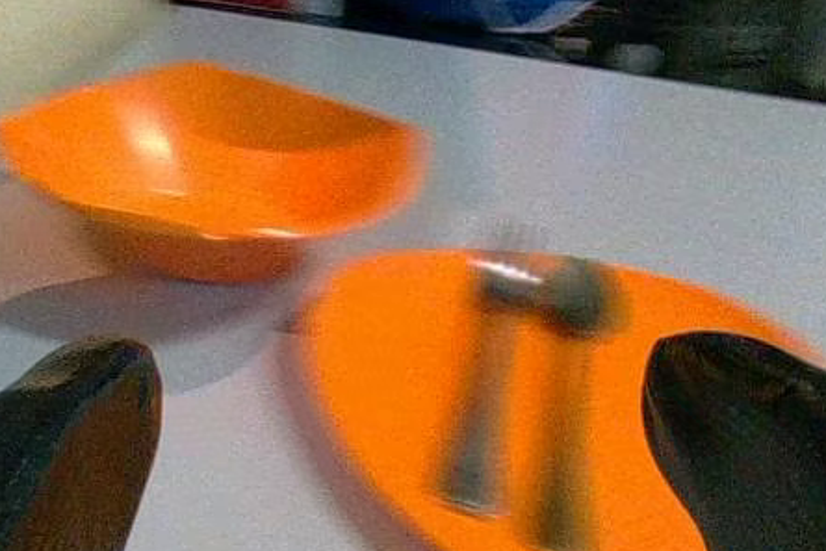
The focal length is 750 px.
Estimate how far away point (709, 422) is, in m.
0.088
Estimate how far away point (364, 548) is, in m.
0.234
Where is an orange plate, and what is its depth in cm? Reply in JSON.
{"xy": [212, 167], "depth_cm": 41.4}
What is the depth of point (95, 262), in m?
0.350
